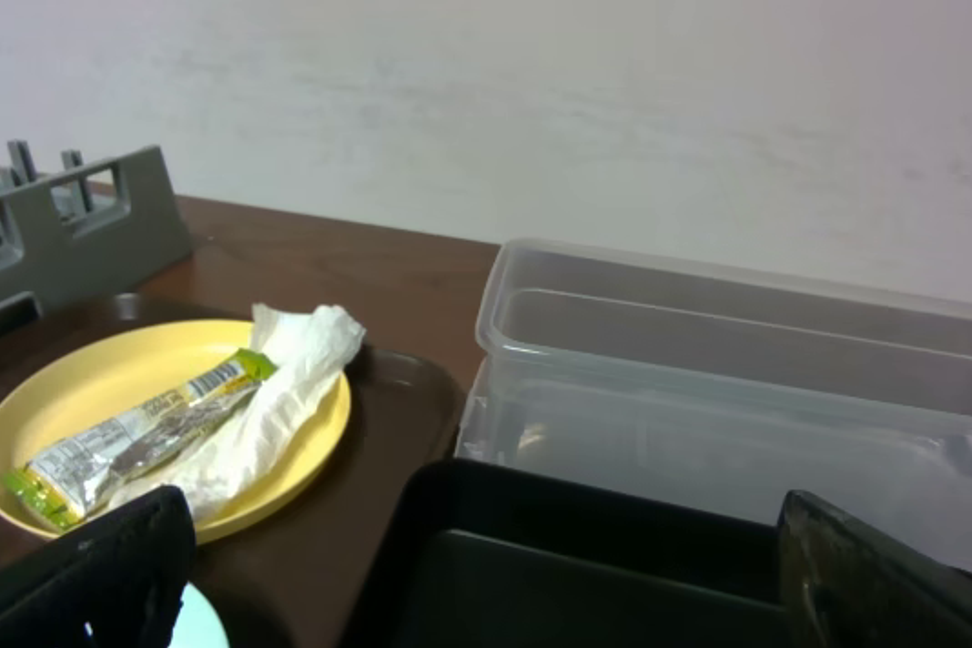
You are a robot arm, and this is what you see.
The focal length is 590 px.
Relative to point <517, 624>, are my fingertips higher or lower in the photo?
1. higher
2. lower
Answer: 1. higher
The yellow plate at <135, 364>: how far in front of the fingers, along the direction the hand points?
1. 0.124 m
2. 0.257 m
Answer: 2. 0.257 m
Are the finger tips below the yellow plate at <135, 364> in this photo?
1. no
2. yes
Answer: 2. yes
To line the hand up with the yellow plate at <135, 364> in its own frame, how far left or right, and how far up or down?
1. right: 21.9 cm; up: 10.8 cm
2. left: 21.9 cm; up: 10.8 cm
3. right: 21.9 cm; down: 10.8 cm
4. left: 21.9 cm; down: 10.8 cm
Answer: 4. left: 21.9 cm; down: 10.8 cm
